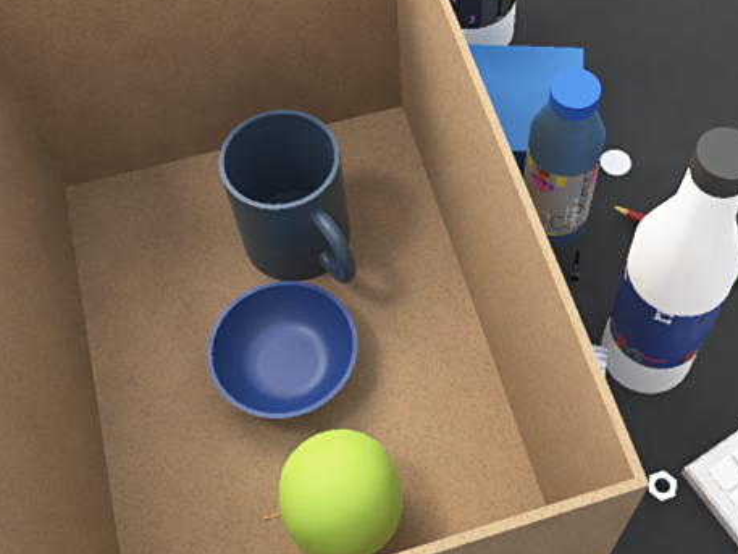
(1) More than 90cm between the camera and the bottle at (680, 267)?
(A) Yes (B) No
Solution: B
(2) Verify: point (528, 310) has smaller depth from the camera than the bowl at (281, 349).
(A) No (B) Yes
Solution: B
(3) In terms of distance from the camera, does the mug at (288, 173) exceed point (599, 125)?
(A) No (B) Yes
Solution: B
(4) Depth of point (234, 256) from the viewer?
(A) 50cm (B) 162cm (C) 109cm (D) 74cm
Solution: D
(5) I'd like to know how much farther point (473, 302) is than point (4, 352) from where the camera is.
(A) 63cm (B) 28cm (C) 19cm (D) 42cm
Solution: C
(6) how far away is point (36, 318) from the camera in this shot
(A) 106cm (B) 59cm
Solution: B
(7) i need the depth for point (293, 433)
(A) 67cm (B) 34cm
Solution: A
